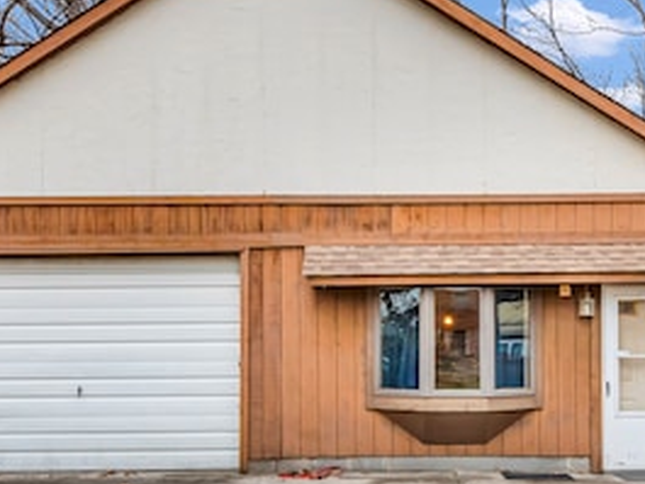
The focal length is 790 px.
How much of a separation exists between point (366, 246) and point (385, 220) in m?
0.38

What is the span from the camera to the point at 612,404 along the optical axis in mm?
8304

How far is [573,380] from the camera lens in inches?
329

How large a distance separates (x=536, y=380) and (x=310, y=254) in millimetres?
2826

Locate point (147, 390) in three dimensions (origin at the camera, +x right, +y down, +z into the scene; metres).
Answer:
(-1.93, 1.68, 8.77)

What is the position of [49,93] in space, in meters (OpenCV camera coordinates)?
(-2.90, -1.53, 9.10)

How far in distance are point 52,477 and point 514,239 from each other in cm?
565

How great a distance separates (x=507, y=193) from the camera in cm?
870

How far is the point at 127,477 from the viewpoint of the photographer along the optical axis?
8397 millimetres

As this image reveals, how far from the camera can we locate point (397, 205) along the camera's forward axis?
8.80m

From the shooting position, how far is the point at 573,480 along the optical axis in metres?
7.74

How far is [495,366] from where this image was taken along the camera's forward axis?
837 centimetres

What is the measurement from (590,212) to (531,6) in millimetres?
11604

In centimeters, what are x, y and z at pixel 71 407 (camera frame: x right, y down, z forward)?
(-275, 186, 877)

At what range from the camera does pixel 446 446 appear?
8338 mm

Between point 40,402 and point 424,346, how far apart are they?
4.29 m

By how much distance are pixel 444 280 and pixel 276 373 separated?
2102mm

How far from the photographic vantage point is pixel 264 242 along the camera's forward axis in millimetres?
8834
